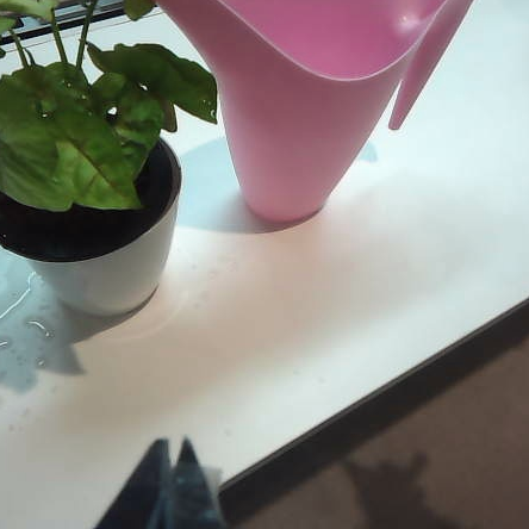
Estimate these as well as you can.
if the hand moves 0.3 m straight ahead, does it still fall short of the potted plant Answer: No.
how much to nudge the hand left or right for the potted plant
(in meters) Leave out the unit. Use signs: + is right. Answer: -0.069
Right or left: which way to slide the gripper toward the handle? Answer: right
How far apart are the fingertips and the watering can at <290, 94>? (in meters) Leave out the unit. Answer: 0.302
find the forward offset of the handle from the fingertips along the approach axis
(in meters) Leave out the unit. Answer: 0.358
